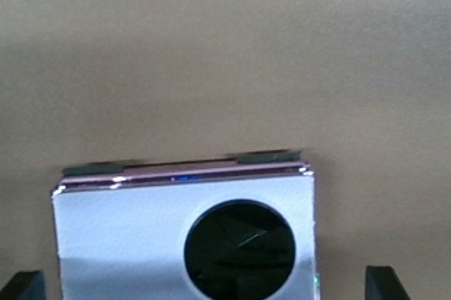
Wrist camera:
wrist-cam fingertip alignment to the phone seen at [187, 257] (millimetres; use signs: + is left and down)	+5, -11
